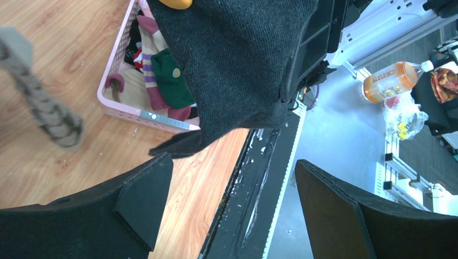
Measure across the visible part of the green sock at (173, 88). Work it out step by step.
Physical size ≈ 10.1 cm
Edges: (158, 53), (182, 108)
Apparent size = √((182 − 158)² + (108 − 53)²) = 60 px
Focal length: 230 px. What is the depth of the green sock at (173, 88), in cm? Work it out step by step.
Depth = focal length × physical size ÷ apparent size = 230 × 10.1 ÷ 60 = 38.7 cm
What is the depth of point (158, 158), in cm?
12.9
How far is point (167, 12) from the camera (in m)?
0.139
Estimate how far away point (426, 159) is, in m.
2.718
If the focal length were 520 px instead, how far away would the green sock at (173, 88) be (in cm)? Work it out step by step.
Depth = focal length × physical size ÷ apparent size = 520 × 10.1 ÷ 60 = 87.5 cm
